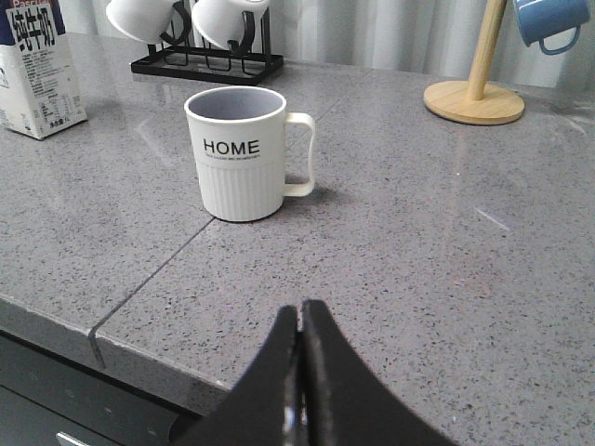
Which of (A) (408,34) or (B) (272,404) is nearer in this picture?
(B) (272,404)

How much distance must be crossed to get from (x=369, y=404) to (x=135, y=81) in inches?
29.21

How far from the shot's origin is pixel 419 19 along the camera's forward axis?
75.6 cm

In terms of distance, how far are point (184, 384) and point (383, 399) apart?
236mm

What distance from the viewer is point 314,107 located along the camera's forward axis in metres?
0.628

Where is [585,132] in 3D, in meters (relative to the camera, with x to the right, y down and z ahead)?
(0.348, -0.096, 0.553)

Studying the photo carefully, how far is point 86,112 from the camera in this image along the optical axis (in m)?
0.615

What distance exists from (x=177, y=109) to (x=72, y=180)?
0.668 ft

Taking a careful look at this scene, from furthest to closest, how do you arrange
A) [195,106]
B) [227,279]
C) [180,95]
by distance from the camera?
[180,95] → [195,106] → [227,279]

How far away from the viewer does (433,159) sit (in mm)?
498

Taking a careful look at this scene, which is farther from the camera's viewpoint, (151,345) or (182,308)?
(182,308)

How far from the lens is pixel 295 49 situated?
834mm

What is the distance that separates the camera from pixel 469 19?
0.704 meters

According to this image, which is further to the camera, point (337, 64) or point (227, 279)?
point (337, 64)

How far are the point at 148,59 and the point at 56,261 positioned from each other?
526 mm

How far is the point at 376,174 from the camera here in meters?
0.472

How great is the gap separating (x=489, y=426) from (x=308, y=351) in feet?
0.670

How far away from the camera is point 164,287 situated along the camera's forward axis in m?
0.335

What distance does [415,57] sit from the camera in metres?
0.787

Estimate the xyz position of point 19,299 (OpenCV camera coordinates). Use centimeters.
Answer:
(-19.5, 6.2, 32.6)

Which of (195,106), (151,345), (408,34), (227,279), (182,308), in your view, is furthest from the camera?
(408,34)

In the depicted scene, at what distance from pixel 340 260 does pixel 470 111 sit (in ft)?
1.089

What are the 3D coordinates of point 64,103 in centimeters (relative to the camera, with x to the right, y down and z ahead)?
(-27.8, -13.1, 55.8)
